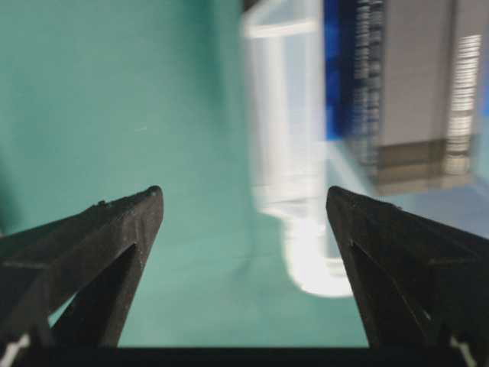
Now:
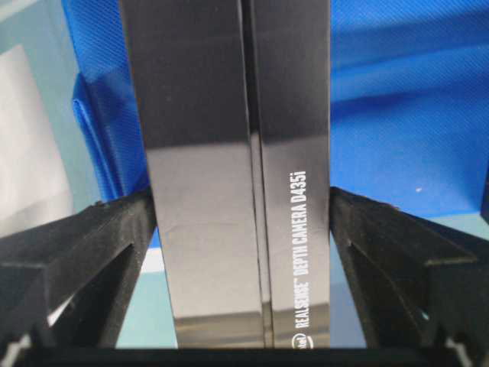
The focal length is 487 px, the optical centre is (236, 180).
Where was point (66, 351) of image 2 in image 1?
on the gripper
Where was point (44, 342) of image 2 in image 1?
on the gripper
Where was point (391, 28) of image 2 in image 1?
out of view
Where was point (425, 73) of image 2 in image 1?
out of view
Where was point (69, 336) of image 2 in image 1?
on the gripper
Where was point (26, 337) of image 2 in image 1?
on the gripper
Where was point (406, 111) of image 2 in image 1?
out of view
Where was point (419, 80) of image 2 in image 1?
out of view
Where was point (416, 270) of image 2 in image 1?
on the gripper
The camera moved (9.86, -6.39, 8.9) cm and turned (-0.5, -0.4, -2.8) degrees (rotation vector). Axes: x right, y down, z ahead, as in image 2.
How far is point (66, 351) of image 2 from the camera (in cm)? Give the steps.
Match in image 1: it moves with the camera, so can't triangulate
Estimated depth ≈ 10.3 cm
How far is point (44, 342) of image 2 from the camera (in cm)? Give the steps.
Match in image 1: it moves with the camera, so can't triangulate
Estimated depth ≈ 9.3 cm
